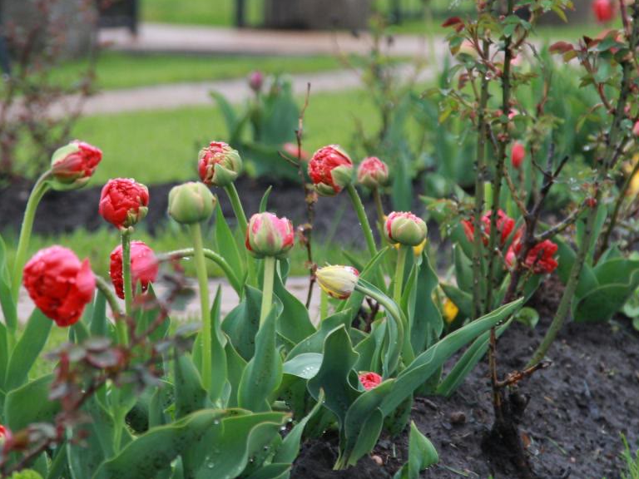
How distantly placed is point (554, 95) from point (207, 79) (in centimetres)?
1017

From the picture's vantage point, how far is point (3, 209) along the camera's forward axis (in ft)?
43.3

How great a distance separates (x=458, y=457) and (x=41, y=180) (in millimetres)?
1647

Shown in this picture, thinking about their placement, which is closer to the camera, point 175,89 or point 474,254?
point 474,254

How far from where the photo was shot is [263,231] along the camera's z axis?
5.96m

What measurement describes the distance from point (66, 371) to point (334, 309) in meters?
1.99

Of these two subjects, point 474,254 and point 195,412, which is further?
point 474,254

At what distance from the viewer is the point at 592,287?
8507 mm

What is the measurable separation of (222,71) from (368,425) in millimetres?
16685

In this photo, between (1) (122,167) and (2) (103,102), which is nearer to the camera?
(1) (122,167)

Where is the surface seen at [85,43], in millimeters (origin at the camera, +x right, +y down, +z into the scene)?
(-1674, -1401, 25220)

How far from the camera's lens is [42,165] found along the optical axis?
1373 cm

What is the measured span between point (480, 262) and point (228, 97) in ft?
43.2

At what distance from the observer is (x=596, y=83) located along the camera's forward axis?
7.49m

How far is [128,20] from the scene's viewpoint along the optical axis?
28.8 metres

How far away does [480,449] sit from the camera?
7.25 metres

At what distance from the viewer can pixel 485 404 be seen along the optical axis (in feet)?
25.0

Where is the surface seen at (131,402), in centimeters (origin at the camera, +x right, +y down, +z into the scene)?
(-31, 27, 586)

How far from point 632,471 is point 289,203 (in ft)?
18.4

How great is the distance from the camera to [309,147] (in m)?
14.8

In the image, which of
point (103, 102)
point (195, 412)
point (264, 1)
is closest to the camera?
point (195, 412)

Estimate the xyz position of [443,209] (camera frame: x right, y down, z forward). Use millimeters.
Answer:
(261, -64, 7463)

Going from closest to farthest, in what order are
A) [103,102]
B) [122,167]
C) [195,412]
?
[195,412] → [122,167] → [103,102]
